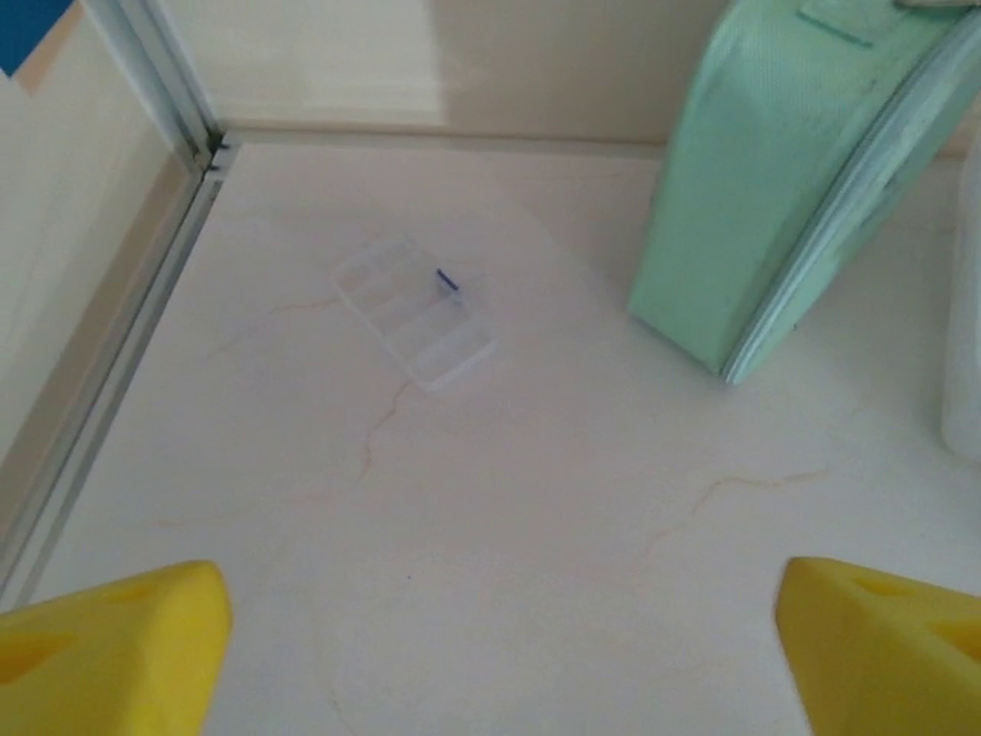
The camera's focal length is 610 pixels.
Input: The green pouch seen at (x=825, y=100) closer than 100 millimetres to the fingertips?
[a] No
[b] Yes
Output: a
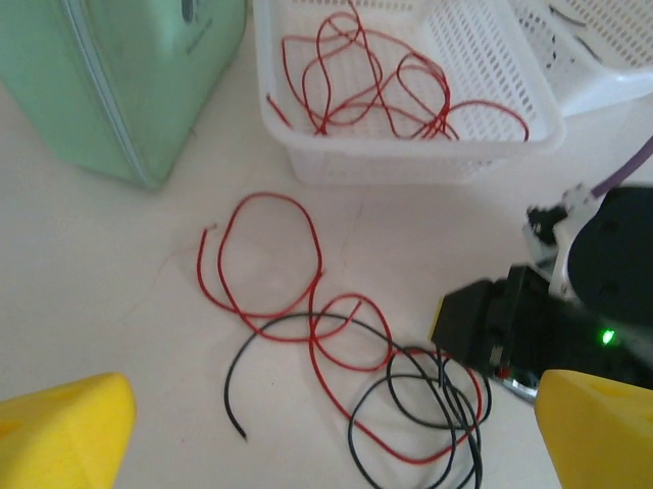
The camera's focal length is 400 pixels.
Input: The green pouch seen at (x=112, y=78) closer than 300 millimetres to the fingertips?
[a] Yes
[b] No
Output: a
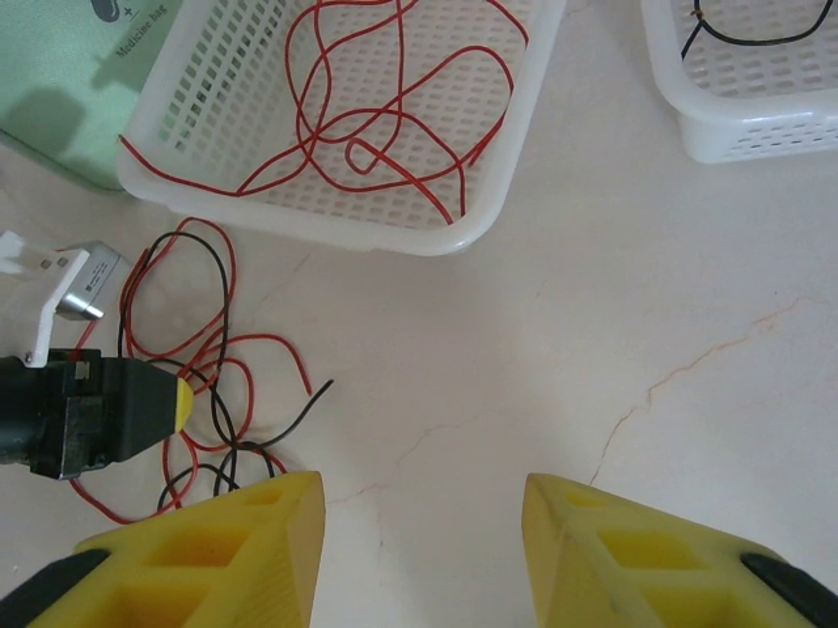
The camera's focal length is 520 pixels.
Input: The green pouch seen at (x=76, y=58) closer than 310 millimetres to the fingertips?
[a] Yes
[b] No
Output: b
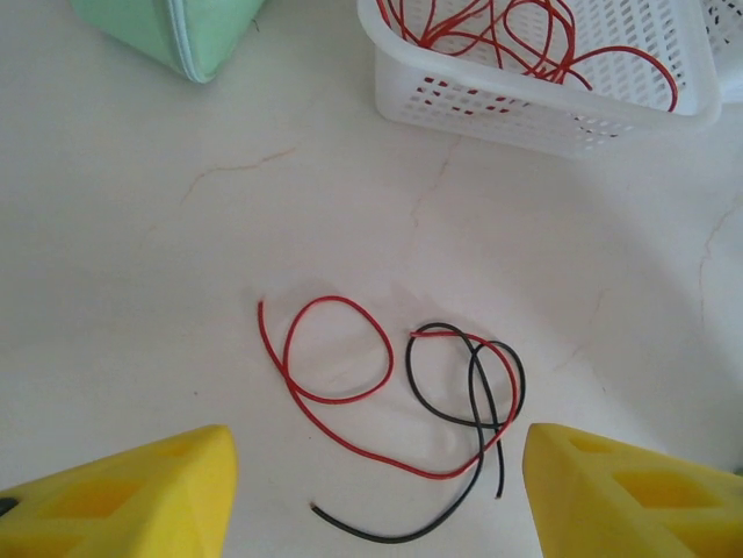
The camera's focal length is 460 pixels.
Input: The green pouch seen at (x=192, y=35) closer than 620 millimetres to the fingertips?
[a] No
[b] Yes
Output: b
